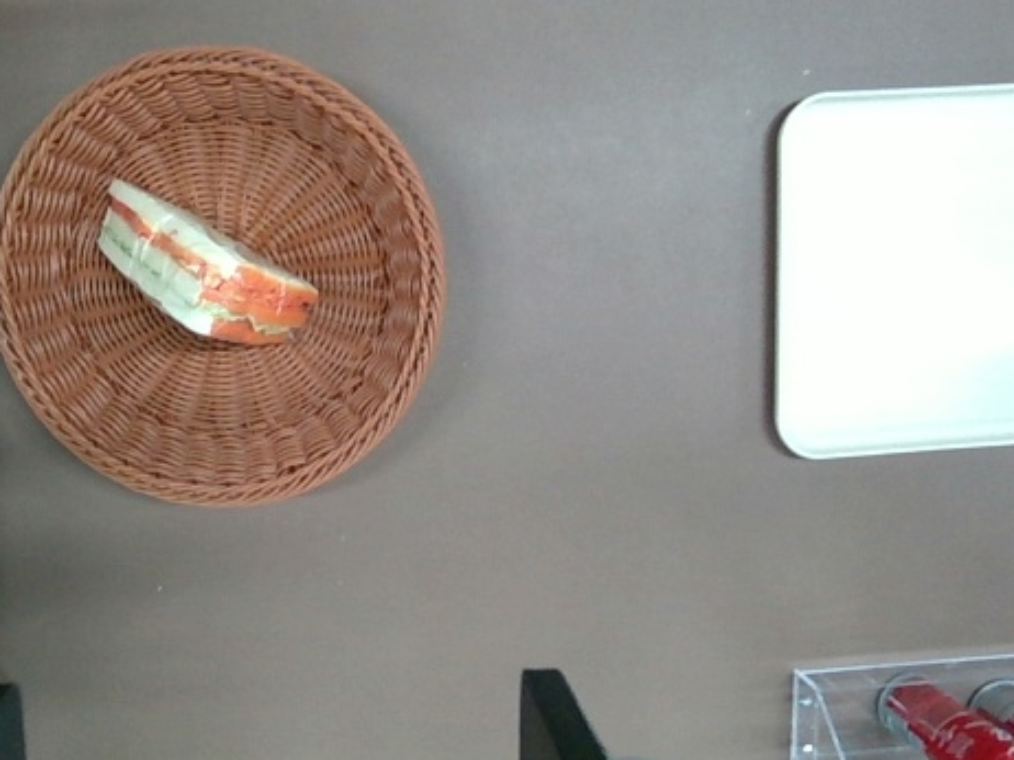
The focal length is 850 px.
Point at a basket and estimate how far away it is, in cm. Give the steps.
Location: (218, 455)
Endpoints: (215, 47), (215, 504)
Size in the image = 504 - 47 = 457 px
Real size ~ 29.3 cm
Distance from the camera = focal length * real size / size in the image = 850 * 29.3 / 457 = 54.5 cm
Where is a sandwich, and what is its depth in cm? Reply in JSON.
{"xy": [205, 266], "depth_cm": 48.1}
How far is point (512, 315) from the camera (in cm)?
61.7
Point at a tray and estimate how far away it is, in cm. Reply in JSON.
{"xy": [942, 323], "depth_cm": 63.2}
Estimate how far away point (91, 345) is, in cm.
58.9
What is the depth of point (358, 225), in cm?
58.7
